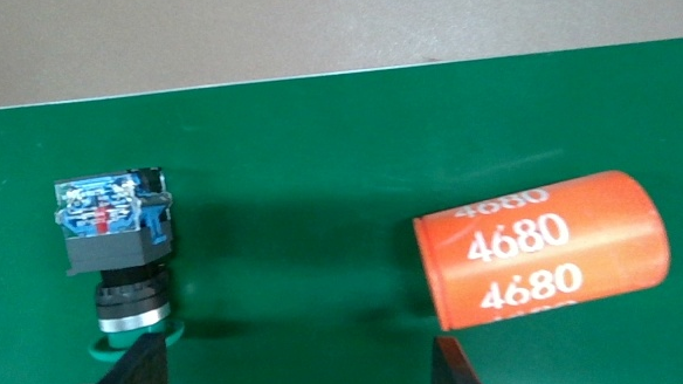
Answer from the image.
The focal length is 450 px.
| axial distance tip to the green-capped button located at (115, 245) | 2.3 centimetres |
| Image up/down needed from the tool axis for the green-capped button located at (115, 245) | Up |
| lateral gap from the fingertips to the green-capped button located at (115, 245) | Left by 7.7 centimetres |
